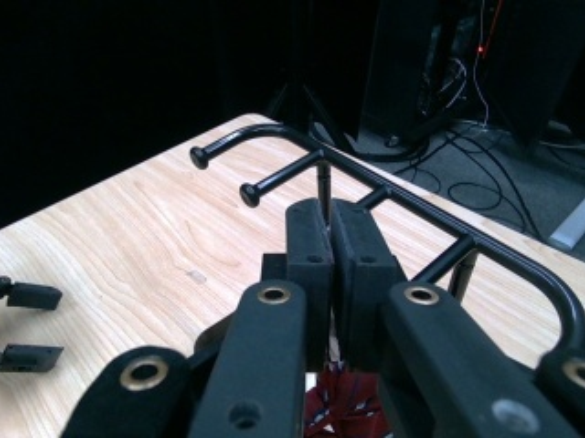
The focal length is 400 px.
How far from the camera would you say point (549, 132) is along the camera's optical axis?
177.9 centimetres

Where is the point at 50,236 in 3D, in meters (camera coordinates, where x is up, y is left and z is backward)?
(-0.020, 0.277, -0.452)

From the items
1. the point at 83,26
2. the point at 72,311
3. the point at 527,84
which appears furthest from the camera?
the point at 527,84

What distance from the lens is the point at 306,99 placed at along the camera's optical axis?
4.922 feet

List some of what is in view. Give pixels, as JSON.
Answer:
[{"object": "red cloth", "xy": [342, 406]}]

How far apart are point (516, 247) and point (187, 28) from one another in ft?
2.955

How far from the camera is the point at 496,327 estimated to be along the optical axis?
1.122 feet

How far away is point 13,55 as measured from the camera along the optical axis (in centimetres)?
70.1

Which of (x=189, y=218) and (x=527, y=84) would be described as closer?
(x=189, y=218)

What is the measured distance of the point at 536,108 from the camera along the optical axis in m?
1.366

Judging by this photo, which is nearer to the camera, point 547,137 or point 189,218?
point 189,218

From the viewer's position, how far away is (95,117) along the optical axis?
33.99 inches

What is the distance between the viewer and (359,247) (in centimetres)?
8.3

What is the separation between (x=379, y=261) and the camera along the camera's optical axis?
0.254 ft

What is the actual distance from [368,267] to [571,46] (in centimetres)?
149.4

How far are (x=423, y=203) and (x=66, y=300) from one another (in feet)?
1.168

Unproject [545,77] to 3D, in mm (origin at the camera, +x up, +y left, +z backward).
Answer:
(477, -851, -1327)

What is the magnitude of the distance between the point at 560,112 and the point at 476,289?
1793 mm
